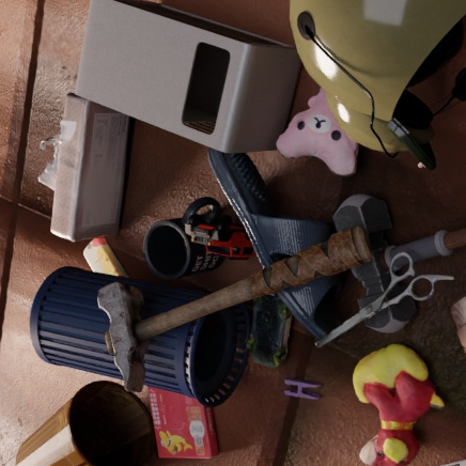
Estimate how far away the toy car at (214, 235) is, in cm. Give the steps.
Edge pixels: (183, 225), (254, 255)
Actual span ≈ 8.9 cm
Span in pixels = sqrt((254 - 183)^2 + (255 - 225)^2) = 77 px
Focal length ≈ 980 px
Distance from the camera = focal length * actual span / span in pixels = 980 * 8.9 / 77 = 113.3 cm
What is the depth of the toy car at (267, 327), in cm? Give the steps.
Edge pixels: (275, 295), (266, 367)
Actual span ≈ 8.7 cm
Span in pixels = sqrt((275 - 266)^2 + (367 - 295)^2) = 73 px
Distance from the camera = focal length * actual span / span in pixels = 980 * 8.7 / 73 = 116.8 cm
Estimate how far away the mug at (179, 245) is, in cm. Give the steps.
Edge pixels: (196, 199), (196, 274)
Actual span ≈ 9.0 cm
Span in pixels = 274 - 199 = 75 px
Distance from the camera = focal length * actual span / span in pixels = 980 * 9.0 / 75 = 117.6 cm
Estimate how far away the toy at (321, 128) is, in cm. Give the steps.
Edge pixels: (308, 99), (355, 172)
Actual span ≈ 9.4 cm
Span in pixels = sqrt((355 - 308)^2 + (172 - 99)^2) = 87 px
Distance from the camera = focal length * actual span / span in pixels = 980 * 9.4 / 87 = 105.9 cm
